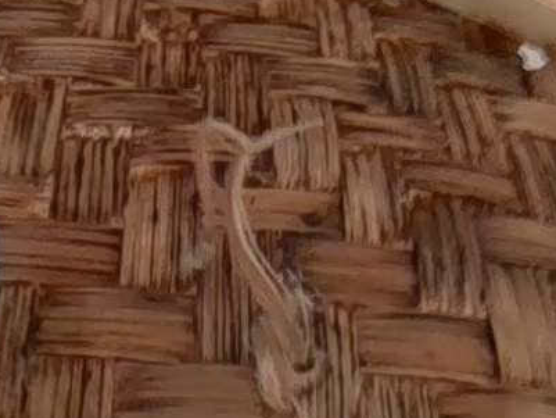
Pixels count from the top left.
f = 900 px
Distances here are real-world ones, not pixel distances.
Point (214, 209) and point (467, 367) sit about 56 mm from each other.
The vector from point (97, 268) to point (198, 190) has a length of 28 mm.
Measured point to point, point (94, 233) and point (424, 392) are 66 mm apart.
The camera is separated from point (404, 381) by 159 mm.
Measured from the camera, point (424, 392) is 158 mm away.
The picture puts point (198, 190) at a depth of 177 mm.
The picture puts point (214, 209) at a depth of 174 mm.
